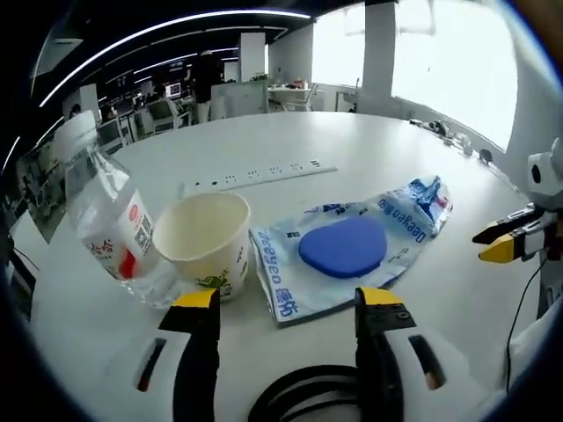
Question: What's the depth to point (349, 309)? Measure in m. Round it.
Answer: 0.15

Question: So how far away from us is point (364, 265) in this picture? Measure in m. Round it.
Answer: 0.17

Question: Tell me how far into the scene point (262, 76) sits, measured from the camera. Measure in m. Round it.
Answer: 2.78

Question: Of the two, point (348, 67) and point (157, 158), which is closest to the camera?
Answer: point (157, 158)

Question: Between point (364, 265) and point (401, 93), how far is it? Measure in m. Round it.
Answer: 2.74

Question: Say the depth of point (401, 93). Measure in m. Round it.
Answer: 1.81

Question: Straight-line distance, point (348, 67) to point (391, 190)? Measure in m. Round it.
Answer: 3.50

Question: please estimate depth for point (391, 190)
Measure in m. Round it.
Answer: 0.30

